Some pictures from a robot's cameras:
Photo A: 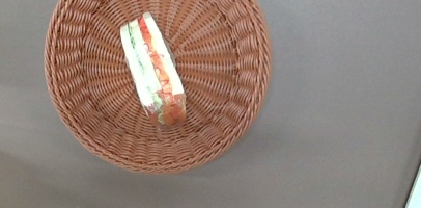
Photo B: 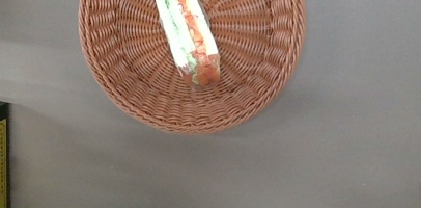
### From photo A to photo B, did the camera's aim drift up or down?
down

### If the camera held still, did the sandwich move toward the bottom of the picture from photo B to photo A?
yes

